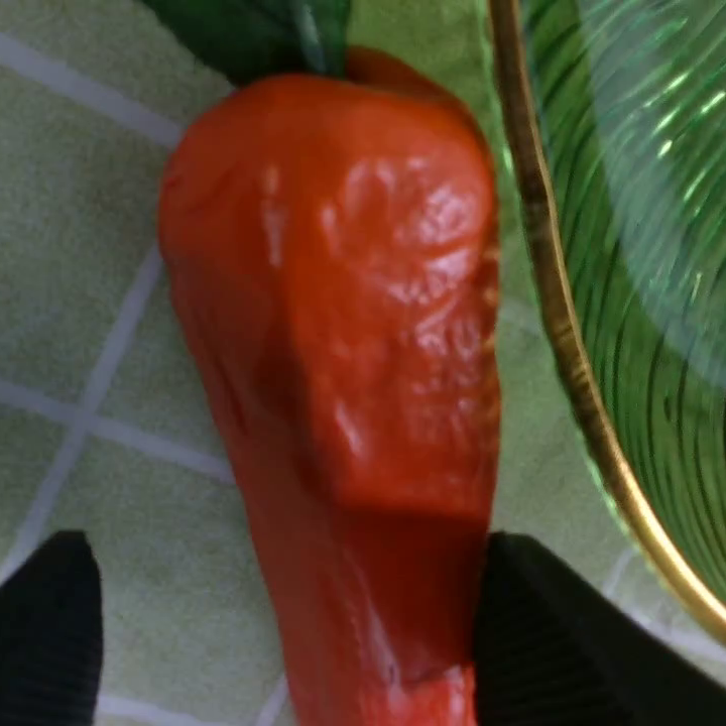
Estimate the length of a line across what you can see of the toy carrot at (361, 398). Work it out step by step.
Physical size: about 3.4 cm
Edge pixels: (209, 401), (499, 397)
Apparent size = sqrt((499 - 209)^2 + (401 - 397)^2) = 290 px
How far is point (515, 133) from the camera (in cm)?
9.8
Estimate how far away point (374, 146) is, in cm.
9.0
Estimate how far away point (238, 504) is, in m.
0.135
